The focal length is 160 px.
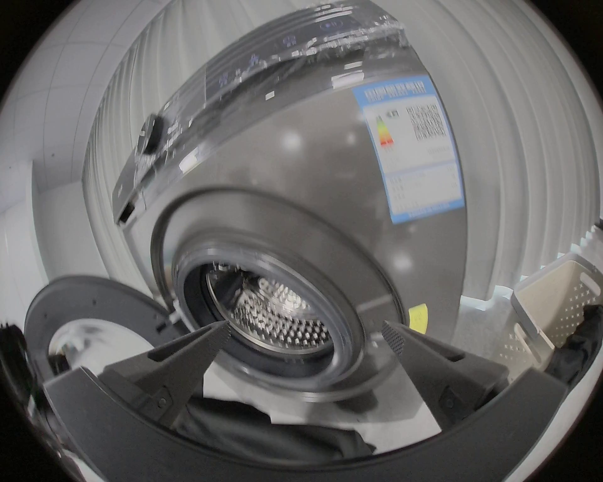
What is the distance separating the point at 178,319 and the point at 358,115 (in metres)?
0.469

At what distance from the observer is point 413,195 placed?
0.369ft

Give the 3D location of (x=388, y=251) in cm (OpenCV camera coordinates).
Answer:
(7.6, 0.9, 13.4)

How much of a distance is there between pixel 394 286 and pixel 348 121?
0.152 meters

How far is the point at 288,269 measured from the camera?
0.176m

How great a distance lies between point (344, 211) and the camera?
0.133 meters

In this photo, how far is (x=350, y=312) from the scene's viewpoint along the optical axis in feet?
0.578

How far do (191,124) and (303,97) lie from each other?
0.398ft

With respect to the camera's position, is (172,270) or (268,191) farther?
(172,270)

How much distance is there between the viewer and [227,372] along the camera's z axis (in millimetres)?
342

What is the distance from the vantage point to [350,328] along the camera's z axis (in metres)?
0.183

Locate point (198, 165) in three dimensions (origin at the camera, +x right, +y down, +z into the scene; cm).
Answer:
(-11.4, -8.3, 15.0)

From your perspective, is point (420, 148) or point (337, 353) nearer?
point (420, 148)

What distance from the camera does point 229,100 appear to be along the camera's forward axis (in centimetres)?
11.3

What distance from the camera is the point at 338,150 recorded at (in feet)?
0.381

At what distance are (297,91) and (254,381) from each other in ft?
1.773

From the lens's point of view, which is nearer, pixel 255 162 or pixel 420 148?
pixel 420 148

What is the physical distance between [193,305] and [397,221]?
37.7 cm

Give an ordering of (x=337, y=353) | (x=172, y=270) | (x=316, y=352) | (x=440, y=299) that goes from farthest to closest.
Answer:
(x=316, y=352) → (x=172, y=270) → (x=337, y=353) → (x=440, y=299)

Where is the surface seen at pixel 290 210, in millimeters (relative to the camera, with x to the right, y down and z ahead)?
(-11, -28, 148)

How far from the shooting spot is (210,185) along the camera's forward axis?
0.513 ft

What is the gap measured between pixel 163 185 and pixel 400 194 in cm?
27.7

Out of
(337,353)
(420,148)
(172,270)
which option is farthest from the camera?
(172,270)
